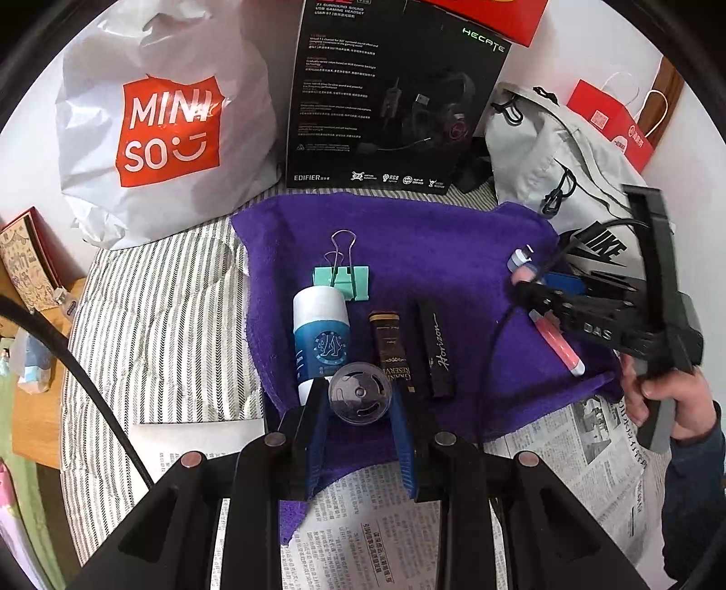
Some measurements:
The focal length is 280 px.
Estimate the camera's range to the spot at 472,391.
19.4 cm.
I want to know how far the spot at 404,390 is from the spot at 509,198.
33.9 cm.
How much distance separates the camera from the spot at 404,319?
21.6 cm.
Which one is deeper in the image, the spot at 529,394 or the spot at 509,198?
The spot at 509,198.
